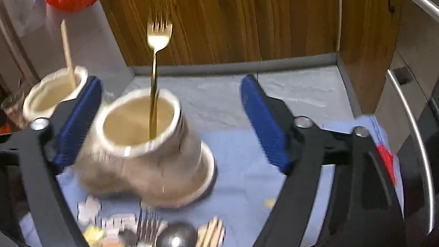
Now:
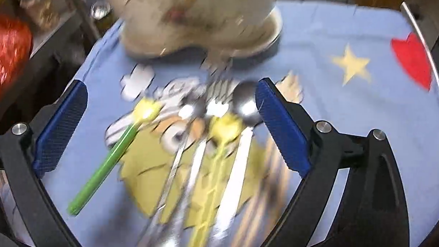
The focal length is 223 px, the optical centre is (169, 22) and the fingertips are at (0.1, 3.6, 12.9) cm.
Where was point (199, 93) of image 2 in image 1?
[134, 229]
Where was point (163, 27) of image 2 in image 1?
[100, 179]
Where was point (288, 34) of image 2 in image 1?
[224, 177]
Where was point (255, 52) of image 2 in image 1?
[183, 201]
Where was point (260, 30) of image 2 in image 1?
[187, 184]
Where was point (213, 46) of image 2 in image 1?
[145, 195]
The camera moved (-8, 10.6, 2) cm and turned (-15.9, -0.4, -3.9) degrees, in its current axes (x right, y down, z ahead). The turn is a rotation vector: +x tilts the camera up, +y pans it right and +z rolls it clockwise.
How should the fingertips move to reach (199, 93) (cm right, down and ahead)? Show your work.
Match in image 1: (134, 229)
Lens distortion: too large to triangulate
Depth ≈ 20.1 cm
Right of the camera ≈ 2.9 cm
Down from the camera ≈ 6.7 cm
From the fingertips = (right, down, depth) - fingertips = (2.9, 6.7, 20.1) - (0.1, 3.6, 12.9) = (2.8, 3.1, 7.2) cm
Between the fingers? no
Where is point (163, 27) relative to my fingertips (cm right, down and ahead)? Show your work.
Match in image 1: (100, 179)
Lens distortion: too large to triangulate
Depth ≈ 21.6 cm
Right of the camera = (x - centre x) * depth / focal length = (163 - 169) * 21.6 / 223 = -0.6 cm
Down from the camera = (y - centre y) * depth / focal length = (27 - 22) * 21.6 / 223 = 0.5 cm
From the fingertips = (right, down, depth) - fingertips = (-0.6, 0.5, 21.6) - (0.1, 3.6, 12.9) = (-0.7, -3.1, 8.7) cm
Between the fingers? no
